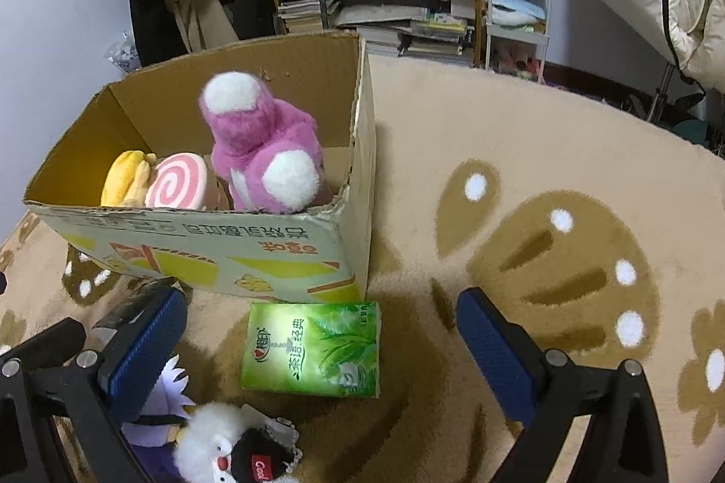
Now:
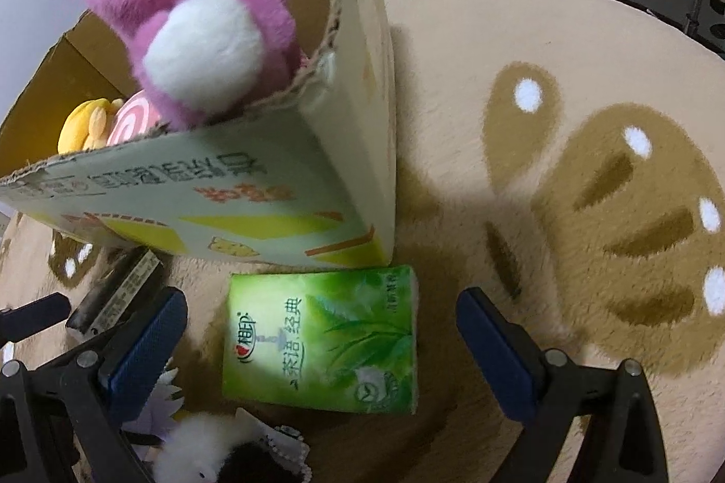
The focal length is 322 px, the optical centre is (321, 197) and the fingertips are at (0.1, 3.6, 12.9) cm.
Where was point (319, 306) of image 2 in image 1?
[316, 324]
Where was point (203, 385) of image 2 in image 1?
[215, 386]
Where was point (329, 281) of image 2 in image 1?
[323, 308]
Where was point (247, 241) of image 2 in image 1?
[269, 279]
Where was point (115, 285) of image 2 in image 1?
[139, 308]
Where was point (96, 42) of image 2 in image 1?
[135, 98]
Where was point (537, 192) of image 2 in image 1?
[472, 258]
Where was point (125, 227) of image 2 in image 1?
[171, 261]
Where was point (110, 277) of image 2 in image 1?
[134, 300]
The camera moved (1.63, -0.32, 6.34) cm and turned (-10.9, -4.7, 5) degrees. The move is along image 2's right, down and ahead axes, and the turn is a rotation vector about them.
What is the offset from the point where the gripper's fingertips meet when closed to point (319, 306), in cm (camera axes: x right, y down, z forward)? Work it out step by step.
Same point in image 1: (316, 324)
Lens distortion: too large to triangulate
Depth by eye ≈ 10.8 cm
Right of the camera = (x - centre x) * depth / focal length = (319 - 321) * 10.8 / 322 = -0.1 cm
Down from the camera = (y - centre y) * depth / focal length = (306 - 197) * 10.8 / 322 = 3.7 cm
Offset = (right, down, depth) - fingertips = (-0.1, 3.7, 10.8) - (0.1, 3.6, 12.9) = (-0.2, 0.1, -2.1) cm
Between the fingers? yes
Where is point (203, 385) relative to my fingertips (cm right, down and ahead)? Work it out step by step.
Same point in image 1: (215, 386)
Lens distortion: too large to triangulate
Depth by eye ≈ 13.6 cm
Right of the camera ≈ -6.1 cm
Down from the camera ≈ 9.6 cm
Offset = (right, down, depth) - fingertips = (-6.1, 9.6, 13.6) - (0.1, 3.6, 12.9) = (-6.2, 6.0, 0.7) cm
Between the fingers? no
